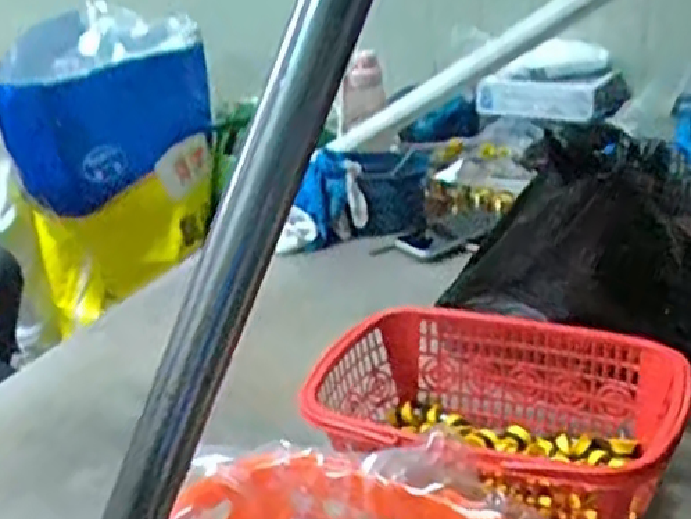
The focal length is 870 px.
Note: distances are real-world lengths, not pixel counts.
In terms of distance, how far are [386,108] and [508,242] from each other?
711mm

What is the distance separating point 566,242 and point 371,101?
770 millimetres

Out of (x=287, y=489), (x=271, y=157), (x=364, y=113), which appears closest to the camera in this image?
(x=271, y=157)

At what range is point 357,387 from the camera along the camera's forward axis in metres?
0.773

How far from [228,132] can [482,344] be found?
1.002 metres

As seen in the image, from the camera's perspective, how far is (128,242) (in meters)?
1.628

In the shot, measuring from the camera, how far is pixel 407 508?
1.769ft

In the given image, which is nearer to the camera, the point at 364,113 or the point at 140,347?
the point at 140,347

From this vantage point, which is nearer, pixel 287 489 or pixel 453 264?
pixel 287 489

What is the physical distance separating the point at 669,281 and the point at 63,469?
1.906 ft

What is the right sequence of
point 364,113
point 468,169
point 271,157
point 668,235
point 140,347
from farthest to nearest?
point 364,113 → point 468,169 → point 140,347 → point 668,235 → point 271,157

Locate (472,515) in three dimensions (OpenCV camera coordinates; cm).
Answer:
(7.5, 15.1, 51.5)

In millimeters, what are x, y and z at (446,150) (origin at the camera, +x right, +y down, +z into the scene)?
(172, -186, 1499)

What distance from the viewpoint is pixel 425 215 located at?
1393mm

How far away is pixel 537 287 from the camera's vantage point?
879 mm

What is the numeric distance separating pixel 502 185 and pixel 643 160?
21.2 cm

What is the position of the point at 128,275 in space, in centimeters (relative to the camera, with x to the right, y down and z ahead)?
(-41.5, 3.0, 166.5)

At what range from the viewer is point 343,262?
1.124m

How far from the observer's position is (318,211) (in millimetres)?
1228

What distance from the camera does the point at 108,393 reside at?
0.884 m

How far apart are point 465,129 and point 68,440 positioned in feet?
3.015

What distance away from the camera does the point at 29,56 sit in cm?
146.4

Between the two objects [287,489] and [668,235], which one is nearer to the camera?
[287,489]
